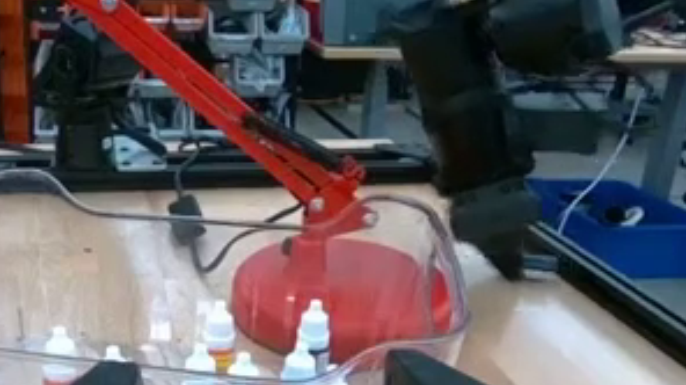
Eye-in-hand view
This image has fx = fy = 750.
Measured from the camera, the spot at (x=286, y=17) is 247.4 centimetres away.
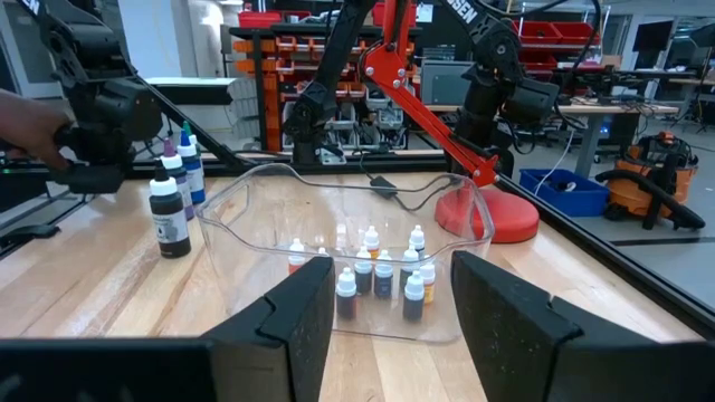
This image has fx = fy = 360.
Measured from the camera, the spot at (x=131, y=310) is 35.0 centimetres away.
